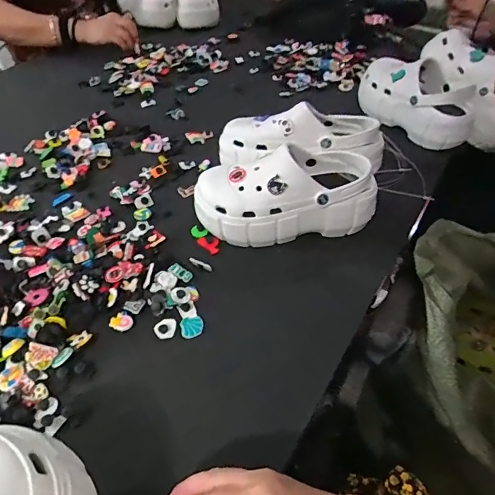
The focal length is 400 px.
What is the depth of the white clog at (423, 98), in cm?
77.0
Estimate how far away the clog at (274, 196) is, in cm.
55.8
